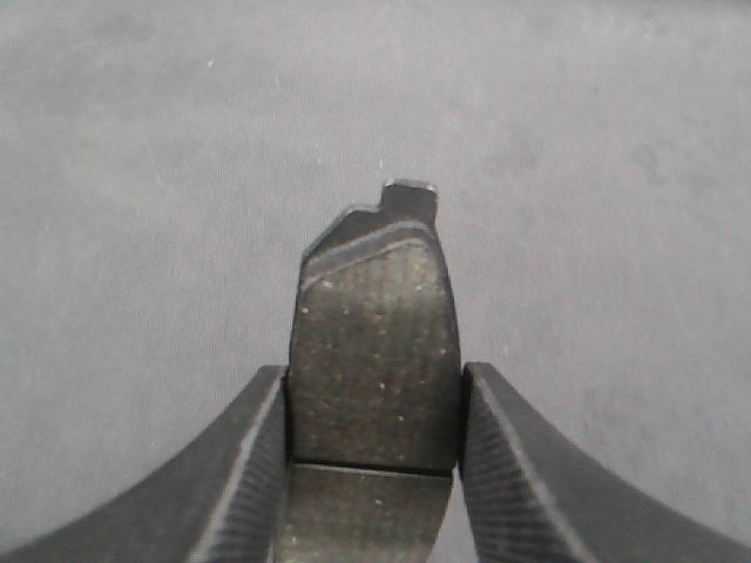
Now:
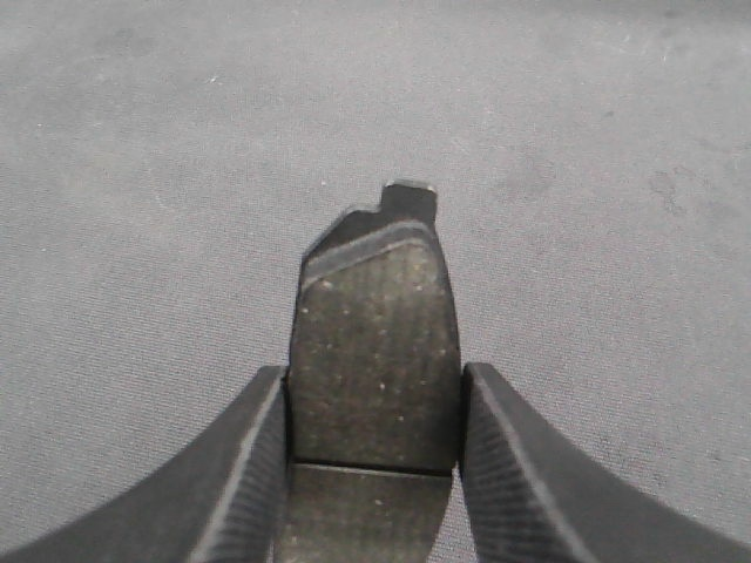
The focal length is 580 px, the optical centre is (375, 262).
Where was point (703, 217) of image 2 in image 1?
[685, 188]
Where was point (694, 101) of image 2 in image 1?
[677, 78]
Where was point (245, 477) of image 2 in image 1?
on the gripper
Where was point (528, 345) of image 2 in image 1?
[518, 311]
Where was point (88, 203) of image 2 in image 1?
[89, 183]
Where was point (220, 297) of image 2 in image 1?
[219, 270]
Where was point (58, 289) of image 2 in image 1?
[61, 265]
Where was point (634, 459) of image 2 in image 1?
[619, 414]
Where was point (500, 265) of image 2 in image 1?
[490, 236]
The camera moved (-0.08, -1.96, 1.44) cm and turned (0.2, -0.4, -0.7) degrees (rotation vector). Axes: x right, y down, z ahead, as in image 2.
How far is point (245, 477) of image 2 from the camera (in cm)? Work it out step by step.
Same point in image 1: it moves with the camera, so can't triangulate
Estimated depth ≈ 8.5 cm
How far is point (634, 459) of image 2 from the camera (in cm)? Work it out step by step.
Same point in image 1: (619, 414)
Lens distortion: small
Corrected for the turn = (619, 414) rotated by (-0.2, 0.4, 0.7) degrees = (622, 420)
Shift in y = 420 - 459 = -39 px
Pixels from centre = 420 - 262 = 158 px
Depth = (focal length · move down - pixels from centre · move ahead) / shift = (580 · (-1.96) - 158 · 1.44) / (-39) = (-1136.8 - 227.52) / (-39) = -1364.32 / (-39) = 35.0 cm
